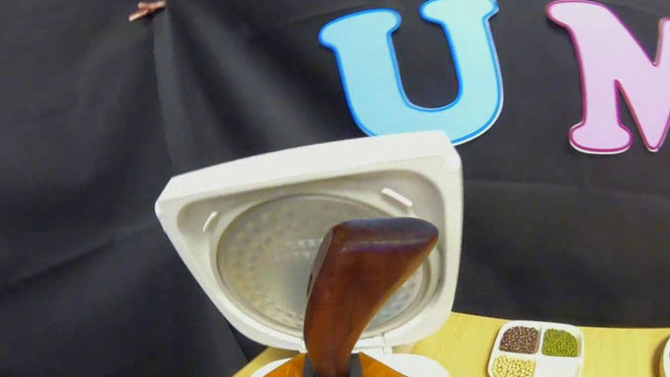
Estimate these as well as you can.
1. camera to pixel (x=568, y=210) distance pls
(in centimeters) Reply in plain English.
The camera is separated from pixel (x=568, y=210) by 43.9cm.
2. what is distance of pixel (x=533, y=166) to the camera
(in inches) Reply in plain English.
Pixel (x=533, y=166) appears at a camera distance of 18.1in.
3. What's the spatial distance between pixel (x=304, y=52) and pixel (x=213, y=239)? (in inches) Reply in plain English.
The straight-line distance between pixel (x=304, y=52) and pixel (x=213, y=239) is 20.8in.
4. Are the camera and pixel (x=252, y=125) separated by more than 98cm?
No.
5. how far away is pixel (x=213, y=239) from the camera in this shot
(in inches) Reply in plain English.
Pixel (x=213, y=239) sits 9.0in from the camera.
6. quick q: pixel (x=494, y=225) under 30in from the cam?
Yes.
